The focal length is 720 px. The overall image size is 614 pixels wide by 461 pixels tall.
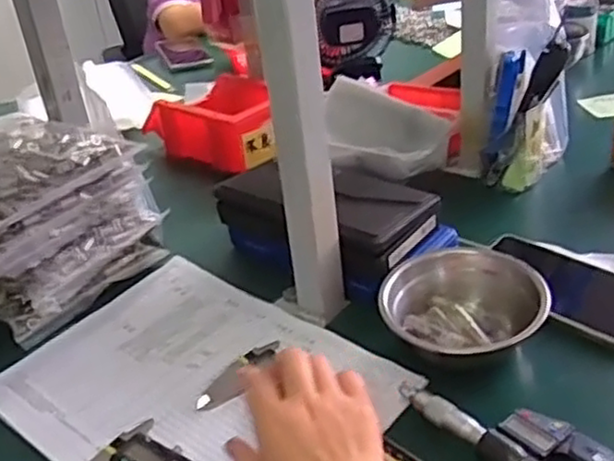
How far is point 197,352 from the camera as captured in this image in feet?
1.987

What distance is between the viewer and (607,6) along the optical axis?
3.841 ft

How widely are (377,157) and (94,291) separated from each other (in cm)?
29.9

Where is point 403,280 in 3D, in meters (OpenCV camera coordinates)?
(0.077, 0.039, 0.568)

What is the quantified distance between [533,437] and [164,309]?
34.1 cm

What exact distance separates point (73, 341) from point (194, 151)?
1.075ft

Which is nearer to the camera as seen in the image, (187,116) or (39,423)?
(39,423)

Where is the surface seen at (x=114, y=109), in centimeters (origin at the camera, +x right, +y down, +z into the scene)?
(-26.8, -17.1, 101.8)

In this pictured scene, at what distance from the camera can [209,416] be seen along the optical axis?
0.541 meters

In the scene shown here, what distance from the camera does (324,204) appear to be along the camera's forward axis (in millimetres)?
572

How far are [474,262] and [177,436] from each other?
0.261 m

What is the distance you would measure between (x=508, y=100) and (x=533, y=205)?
0.141 meters

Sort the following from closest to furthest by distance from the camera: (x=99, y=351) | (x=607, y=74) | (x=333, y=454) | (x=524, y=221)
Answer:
(x=333, y=454)
(x=99, y=351)
(x=524, y=221)
(x=607, y=74)

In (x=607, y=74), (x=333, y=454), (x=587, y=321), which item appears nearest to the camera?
(x=333, y=454)

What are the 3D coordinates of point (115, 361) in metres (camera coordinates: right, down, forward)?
(-0.156, 0.107, 0.613)

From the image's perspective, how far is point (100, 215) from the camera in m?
0.680

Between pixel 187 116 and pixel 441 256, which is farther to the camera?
pixel 187 116

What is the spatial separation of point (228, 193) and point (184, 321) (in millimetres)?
129

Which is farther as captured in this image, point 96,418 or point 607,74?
point 607,74

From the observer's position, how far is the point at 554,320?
56.7cm

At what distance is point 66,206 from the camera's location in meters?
0.636

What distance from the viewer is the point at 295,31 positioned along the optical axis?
1.595 ft

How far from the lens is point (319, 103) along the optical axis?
521mm
